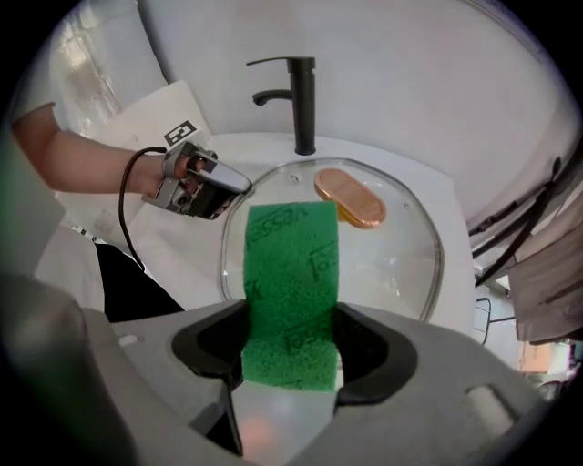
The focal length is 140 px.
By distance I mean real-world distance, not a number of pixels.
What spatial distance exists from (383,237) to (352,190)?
0.112 metres

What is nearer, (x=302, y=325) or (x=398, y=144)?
(x=302, y=325)

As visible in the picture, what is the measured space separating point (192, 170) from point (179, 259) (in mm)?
140

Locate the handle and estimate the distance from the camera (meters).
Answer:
(348, 197), 0.107 meters

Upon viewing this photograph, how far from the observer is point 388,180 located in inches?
7.97

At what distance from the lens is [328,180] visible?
0.385 feet

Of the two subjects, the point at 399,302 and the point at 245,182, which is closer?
the point at 399,302

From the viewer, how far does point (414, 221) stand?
17.5cm

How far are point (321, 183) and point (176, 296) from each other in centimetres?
24.1

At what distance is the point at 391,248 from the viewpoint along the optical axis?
0.550 feet

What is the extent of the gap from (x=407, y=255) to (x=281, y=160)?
285 millimetres

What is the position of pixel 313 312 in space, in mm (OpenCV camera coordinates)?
(14, 56, 88)

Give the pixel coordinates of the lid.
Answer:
(392, 256)

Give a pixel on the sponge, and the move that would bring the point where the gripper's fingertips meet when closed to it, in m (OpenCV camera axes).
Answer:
(291, 283), offset (0.006, -0.017, -0.011)

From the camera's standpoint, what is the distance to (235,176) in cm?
18.0

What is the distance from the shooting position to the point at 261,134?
1.071 ft

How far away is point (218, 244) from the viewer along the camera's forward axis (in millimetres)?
189

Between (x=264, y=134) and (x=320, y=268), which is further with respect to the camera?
(x=264, y=134)

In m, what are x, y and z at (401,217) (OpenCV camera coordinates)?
(0.172, -0.026, 0.186)

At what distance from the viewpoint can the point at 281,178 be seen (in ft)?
0.771
